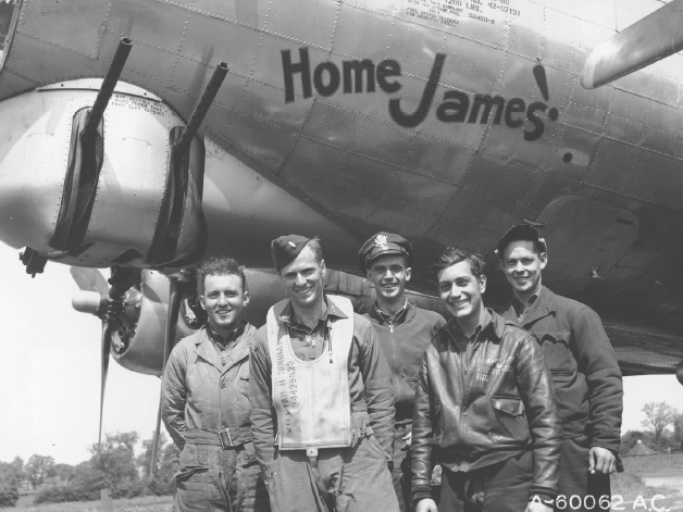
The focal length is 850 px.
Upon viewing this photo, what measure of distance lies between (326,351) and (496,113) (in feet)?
15.2

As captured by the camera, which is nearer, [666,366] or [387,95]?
[387,95]

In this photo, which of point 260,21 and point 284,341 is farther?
point 260,21

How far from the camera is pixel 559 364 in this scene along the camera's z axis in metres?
4.50

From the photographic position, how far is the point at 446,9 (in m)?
7.89

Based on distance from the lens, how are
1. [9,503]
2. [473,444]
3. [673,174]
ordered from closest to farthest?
[473,444]
[673,174]
[9,503]

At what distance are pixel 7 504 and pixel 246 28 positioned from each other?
94.9ft

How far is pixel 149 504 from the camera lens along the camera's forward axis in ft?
61.6

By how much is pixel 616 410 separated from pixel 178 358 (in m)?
2.40

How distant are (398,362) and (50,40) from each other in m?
4.05

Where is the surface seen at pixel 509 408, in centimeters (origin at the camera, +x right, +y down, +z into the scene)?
(81, 73, 409)

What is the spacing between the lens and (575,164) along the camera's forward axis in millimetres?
8688

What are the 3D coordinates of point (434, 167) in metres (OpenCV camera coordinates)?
(0.88, -0.84, 8.10)

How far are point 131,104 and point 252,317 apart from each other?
4392mm

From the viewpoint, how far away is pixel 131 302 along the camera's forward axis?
12956mm

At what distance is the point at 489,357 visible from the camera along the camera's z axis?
420 cm

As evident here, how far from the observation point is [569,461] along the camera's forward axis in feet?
14.5

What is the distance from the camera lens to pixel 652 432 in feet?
239

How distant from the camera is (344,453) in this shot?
13.1 feet

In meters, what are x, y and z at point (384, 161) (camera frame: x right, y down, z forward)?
(0.40, -0.88, 7.91)

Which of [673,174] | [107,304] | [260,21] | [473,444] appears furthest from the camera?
[107,304]

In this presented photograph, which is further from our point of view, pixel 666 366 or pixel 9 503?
pixel 9 503

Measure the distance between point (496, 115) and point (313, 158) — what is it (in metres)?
1.84
